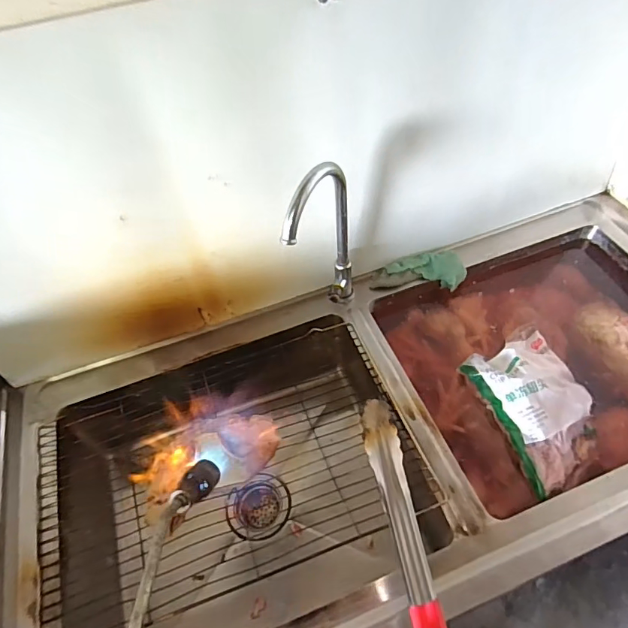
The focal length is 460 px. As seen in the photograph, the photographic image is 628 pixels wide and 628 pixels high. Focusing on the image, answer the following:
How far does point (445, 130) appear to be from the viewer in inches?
28.84

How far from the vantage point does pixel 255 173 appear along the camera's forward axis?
65.8 cm

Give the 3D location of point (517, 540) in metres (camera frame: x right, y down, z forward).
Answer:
(0.265, 0.295, 0.598)

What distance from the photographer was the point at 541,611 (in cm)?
119.3

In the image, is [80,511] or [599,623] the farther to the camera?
[599,623]

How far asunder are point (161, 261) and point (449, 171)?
0.50 metres

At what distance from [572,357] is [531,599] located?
2.520 ft

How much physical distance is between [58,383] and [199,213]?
0.39 metres

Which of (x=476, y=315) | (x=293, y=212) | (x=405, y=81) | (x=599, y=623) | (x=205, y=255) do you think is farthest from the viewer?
(x=599, y=623)

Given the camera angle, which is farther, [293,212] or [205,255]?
[205,255]

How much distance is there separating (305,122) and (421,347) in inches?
18.40

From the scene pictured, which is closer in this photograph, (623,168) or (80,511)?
(80,511)

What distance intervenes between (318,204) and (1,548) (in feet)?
2.19

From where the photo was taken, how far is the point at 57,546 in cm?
63.6

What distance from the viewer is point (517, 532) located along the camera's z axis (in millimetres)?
601

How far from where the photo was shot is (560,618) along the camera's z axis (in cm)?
119.7

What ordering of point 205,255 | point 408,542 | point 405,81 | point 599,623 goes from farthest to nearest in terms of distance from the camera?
1. point 599,623
2. point 205,255
3. point 405,81
4. point 408,542

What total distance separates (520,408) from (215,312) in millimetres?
523

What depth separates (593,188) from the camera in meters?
0.95

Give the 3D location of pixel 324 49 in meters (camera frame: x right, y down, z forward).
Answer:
(0.013, -0.333, 0.581)

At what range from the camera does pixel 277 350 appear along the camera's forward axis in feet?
2.57

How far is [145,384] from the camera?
2.570 feet

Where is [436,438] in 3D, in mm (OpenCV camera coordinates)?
(180, 182, 674)
